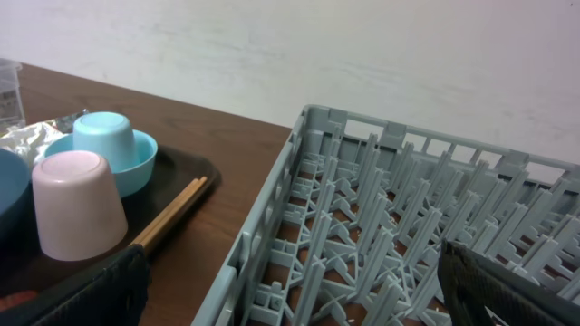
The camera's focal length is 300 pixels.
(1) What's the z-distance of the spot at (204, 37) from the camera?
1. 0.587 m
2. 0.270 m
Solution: 1.
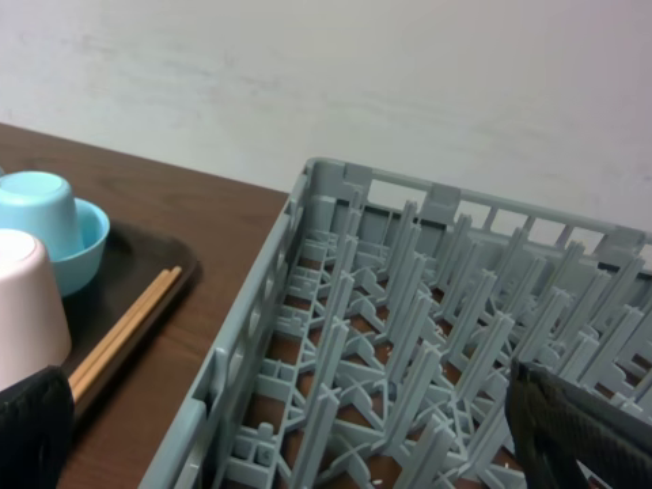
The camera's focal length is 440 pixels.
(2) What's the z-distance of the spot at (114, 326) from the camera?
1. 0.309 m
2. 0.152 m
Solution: 1.
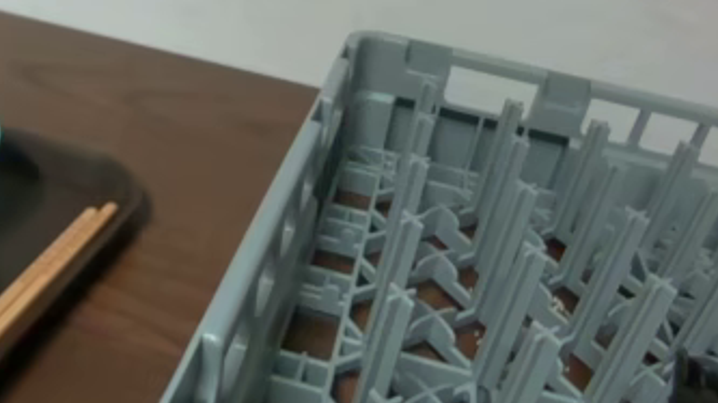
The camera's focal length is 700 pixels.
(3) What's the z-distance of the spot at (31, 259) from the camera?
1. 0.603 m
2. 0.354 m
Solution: 2.
